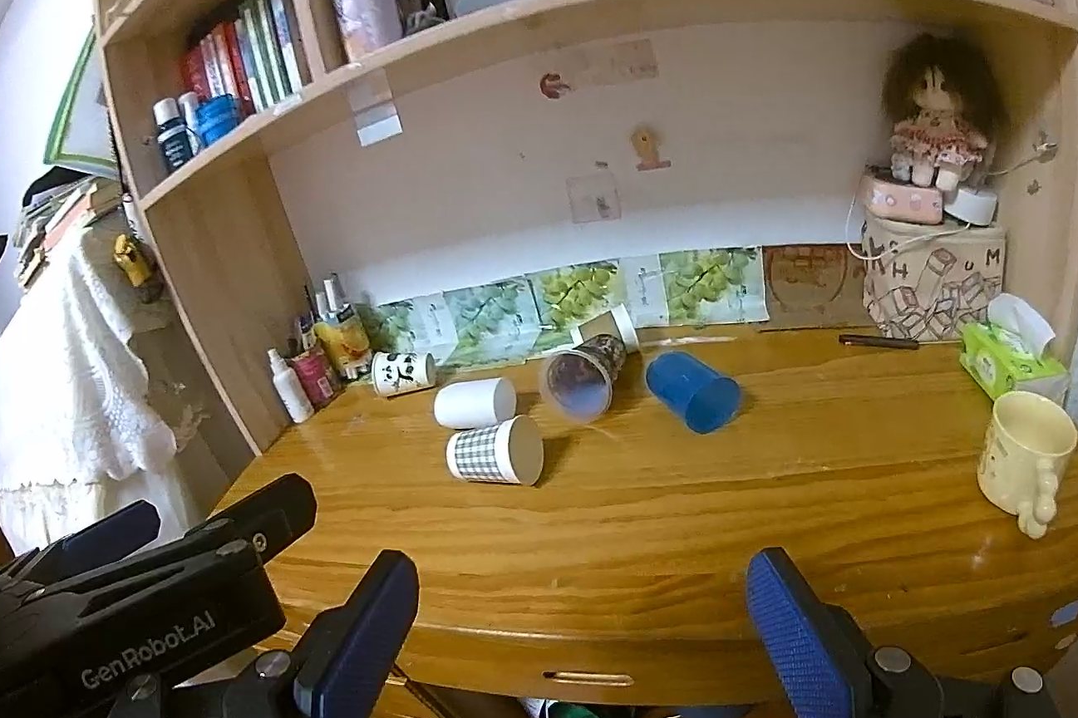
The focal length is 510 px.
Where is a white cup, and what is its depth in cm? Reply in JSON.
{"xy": [482, 403], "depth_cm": 59.2}
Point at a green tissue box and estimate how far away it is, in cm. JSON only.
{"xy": [994, 354], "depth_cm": 43.3}
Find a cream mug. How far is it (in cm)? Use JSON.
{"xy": [1017, 482], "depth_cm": 31.8}
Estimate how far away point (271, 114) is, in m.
0.388
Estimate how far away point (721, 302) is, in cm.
75.5
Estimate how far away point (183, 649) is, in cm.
7.3
